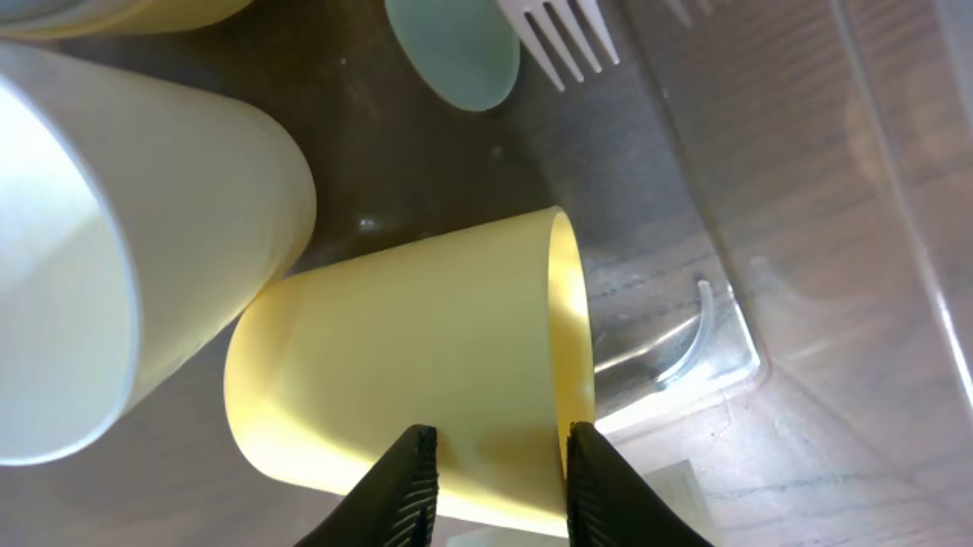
Input: If the robot turns its camera a little to the right, does the pale round plastic cup at (157, 187) move toward the middle of the view?
Output: no
Input: Which side of the pale round plastic cup at (157, 187) is its near side to the gripper, left or right, as the camera sees it?
Output: right
